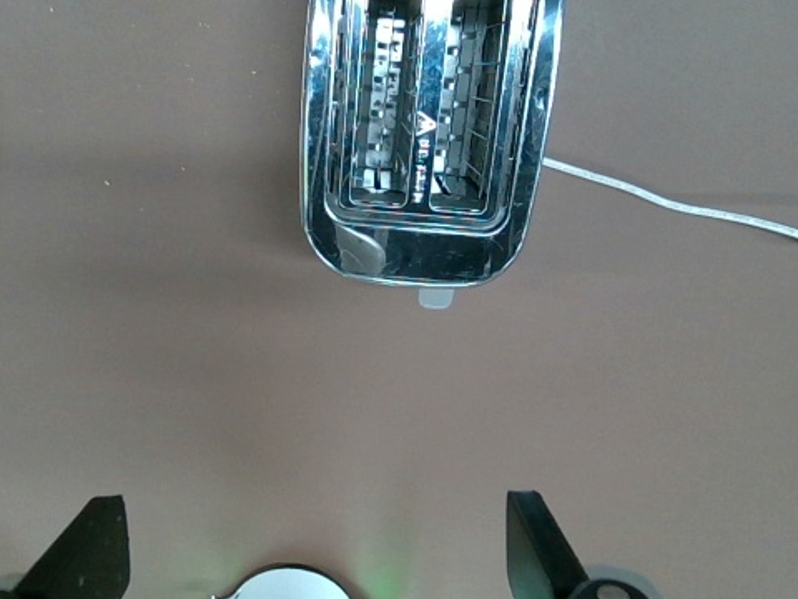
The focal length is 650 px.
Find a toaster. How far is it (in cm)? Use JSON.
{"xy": [434, 79], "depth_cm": 39.1}
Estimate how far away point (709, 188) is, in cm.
58.3
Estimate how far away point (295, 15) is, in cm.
55.0
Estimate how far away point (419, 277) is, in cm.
42.6
